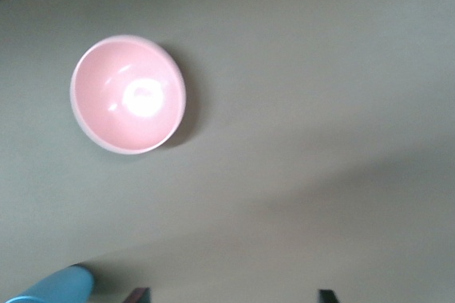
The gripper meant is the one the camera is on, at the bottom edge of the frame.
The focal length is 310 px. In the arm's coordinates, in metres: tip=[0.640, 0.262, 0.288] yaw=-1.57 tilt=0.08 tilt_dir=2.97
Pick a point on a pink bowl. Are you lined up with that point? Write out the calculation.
Pink bowl: pixel (128, 94)
Spot straight below the gripper: (250, 189)
Error right in the image ≈ -0.161 m
Error up in the image ≈ 0.133 m
Image right, in the arm's axes = (cos(yaw), sin(yaw)) = (cos(-1.57), sin(-1.57)) = (0.001, -1.000)
Image up, in the arm's axes = (-sin(yaw), cos(yaw)) = (1.000, 0.001)
Move = error right × image right + error up × image up = -0.161 × (0.001, -1.000) + 0.133 × (1.000, 0.001) = (0.133, 0.161) m
Target = tip + move = (0.640, 0.262) + (0.133, 0.161) = (0.773, 0.423) m
Distance to move = √(0.133² + 0.161²) = 0.209 m
Lined up (within 0.02 m)? 0.209 ≥ 0.02, so no
